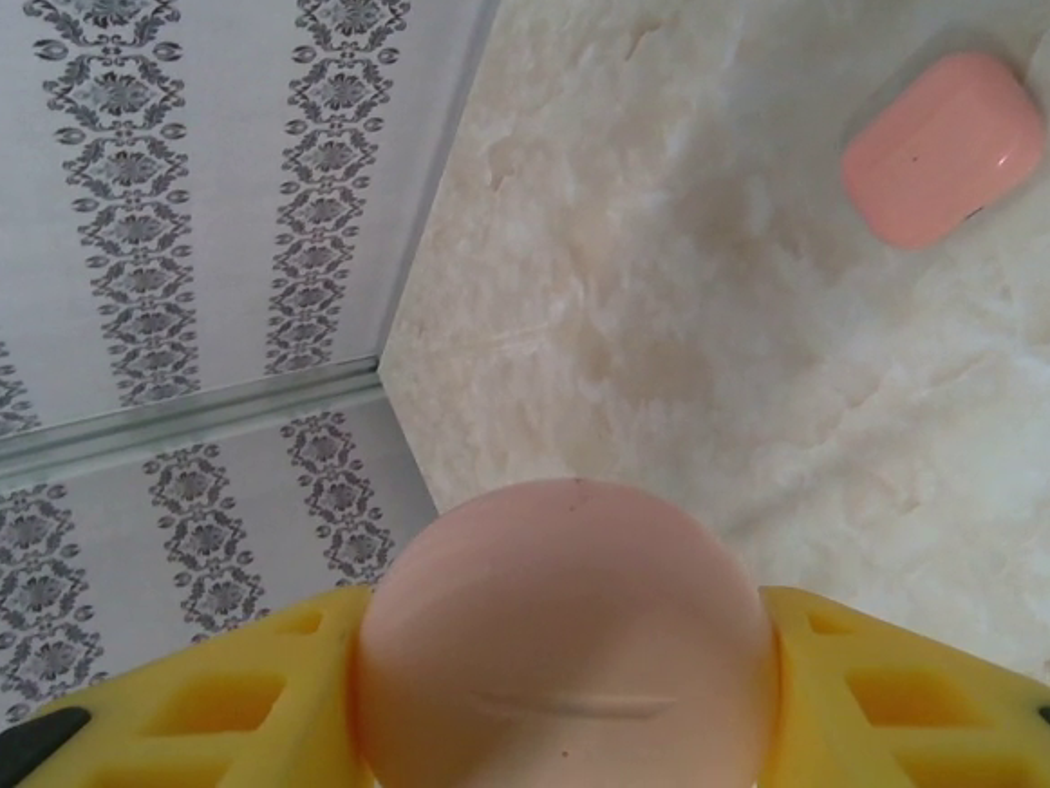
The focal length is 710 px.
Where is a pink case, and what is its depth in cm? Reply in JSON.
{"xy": [562, 628], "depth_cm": 7.3}
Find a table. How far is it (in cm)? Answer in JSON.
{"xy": [707, 337], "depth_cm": 34.6}
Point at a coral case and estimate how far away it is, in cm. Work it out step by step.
Location: (942, 145)
Endpoints: (901, 93), (984, 206)
Apparent size = sqrt((984 - 901)**2 + (206 - 93)**2) = 140 px
Physical size ~ 4.4 cm
Distance from the camera = focal length * physical size / apparent size = 710 * 4.4 / 140 = 22.3 cm
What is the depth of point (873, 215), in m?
0.242
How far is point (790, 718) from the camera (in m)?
0.078
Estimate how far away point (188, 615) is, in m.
0.647
